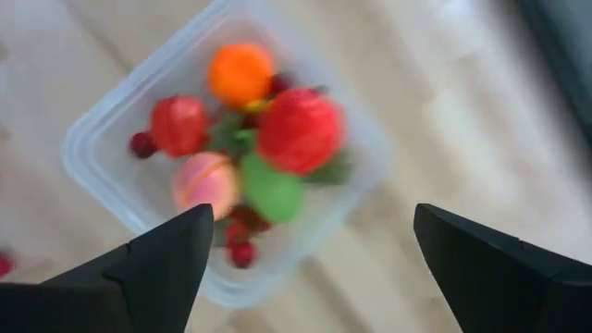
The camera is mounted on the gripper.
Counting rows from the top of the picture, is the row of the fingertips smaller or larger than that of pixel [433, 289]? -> The row number is smaller for the fingertips.
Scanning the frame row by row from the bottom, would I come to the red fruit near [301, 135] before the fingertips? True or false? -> False.
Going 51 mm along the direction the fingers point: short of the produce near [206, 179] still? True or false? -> true
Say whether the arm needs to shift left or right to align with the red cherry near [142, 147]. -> Hmm, left.
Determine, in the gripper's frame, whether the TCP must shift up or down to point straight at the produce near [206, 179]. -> It's down in the gripper's frame.
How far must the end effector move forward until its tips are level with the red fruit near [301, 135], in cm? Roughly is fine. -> About 9 cm along the axis.
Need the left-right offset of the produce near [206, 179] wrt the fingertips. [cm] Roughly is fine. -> Close to 8 cm to the left.
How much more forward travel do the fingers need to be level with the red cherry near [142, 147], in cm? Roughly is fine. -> 13 cm from the fingertips.
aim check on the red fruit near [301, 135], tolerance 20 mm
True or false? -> true
